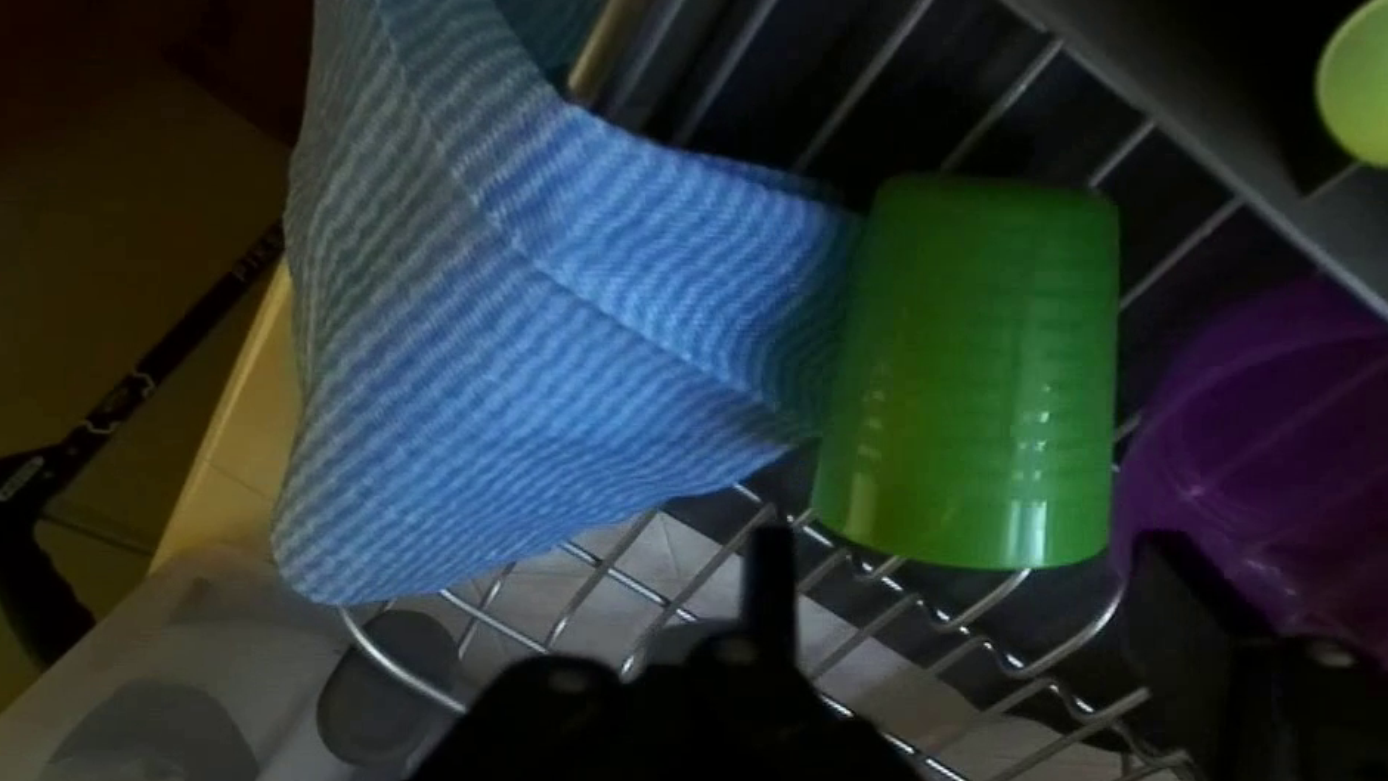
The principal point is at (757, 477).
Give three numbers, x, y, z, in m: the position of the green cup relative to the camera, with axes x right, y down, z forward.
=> (0.043, -0.020, 0.218)
